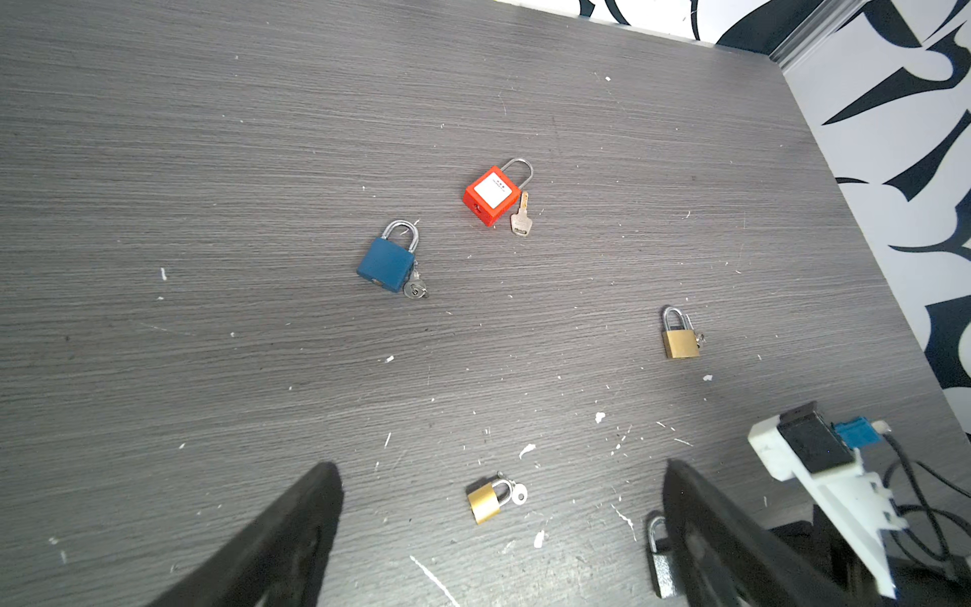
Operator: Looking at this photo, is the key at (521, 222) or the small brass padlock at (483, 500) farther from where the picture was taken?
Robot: The key.
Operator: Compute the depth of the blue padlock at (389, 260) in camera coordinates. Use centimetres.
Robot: 29.3 centimeters.
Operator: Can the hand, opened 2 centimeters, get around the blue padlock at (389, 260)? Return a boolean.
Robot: False
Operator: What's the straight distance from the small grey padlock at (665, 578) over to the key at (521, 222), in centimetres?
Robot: 32.1 centimeters.
